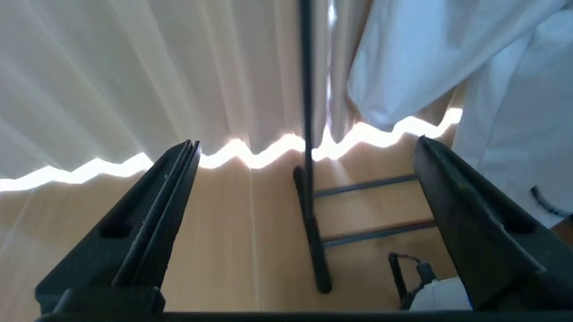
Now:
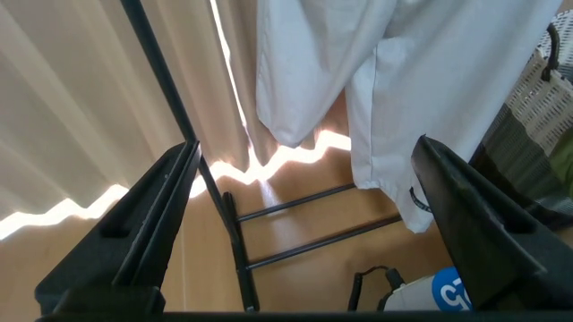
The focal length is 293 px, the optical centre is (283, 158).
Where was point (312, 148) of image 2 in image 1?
[390, 131]
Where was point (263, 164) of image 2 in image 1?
[337, 141]
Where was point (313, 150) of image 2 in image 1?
[390, 133]
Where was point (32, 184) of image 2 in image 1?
[114, 137]
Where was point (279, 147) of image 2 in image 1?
[355, 126]
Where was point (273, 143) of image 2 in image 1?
[350, 121]
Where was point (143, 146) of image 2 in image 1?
[222, 110]
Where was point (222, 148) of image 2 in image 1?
[297, 120]
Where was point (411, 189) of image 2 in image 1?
[534, 187]
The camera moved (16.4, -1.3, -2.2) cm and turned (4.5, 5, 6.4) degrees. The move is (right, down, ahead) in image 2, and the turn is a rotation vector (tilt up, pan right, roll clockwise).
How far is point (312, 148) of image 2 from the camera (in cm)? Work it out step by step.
Same point in image 1: (390, 131)
Lens distortion: small
Without the rotation = (390, 131) rotated by (-4.5, -5, -6.4) degrees = (359, 145)
Disparity in x = 359 - 312 = 47 px
Pixels from centre = 359 - 283 = 76 px
Depth = (focal length × move right - pixels from centre × move ahead) / disparity = (293 × 16.4 - 76 × (-2.2)) / 47 = (4805.2 - (-167.2)) / 47 = 4972.4 / 47 = 105.8 cm
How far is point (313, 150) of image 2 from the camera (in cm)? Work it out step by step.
Same point in image 1: (390, 133)
Lens distortion: small
Without the rotation = (390, 133) rotated by (-4.5, -5, -6.4) degrees = (359, 146)
Disparity in x = 359 - 313 = 46 px
Pixels from centre = 359 - 283 = 76 px
Depth = (focal length × move right - pixels from centre × move ahead) / disparity = (293 × 16.4 - 76 × (-2.2)) / 46 = (4805.2 - (-167.2)) / 46 = 4972.4 / 46 = 108.1 cm
